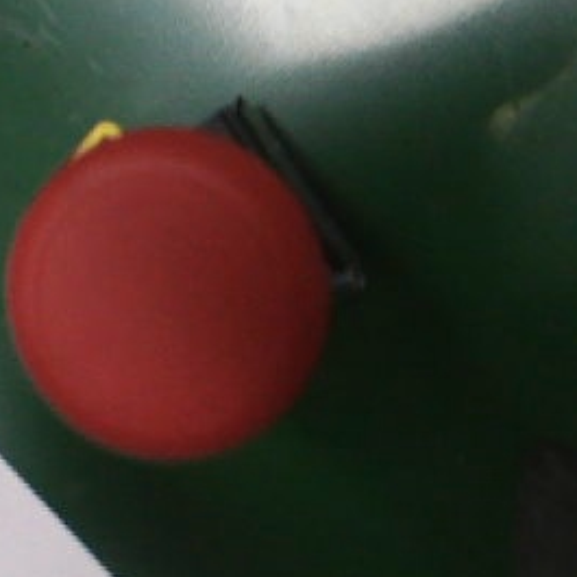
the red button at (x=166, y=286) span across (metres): 0.038
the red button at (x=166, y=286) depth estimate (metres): 0.121
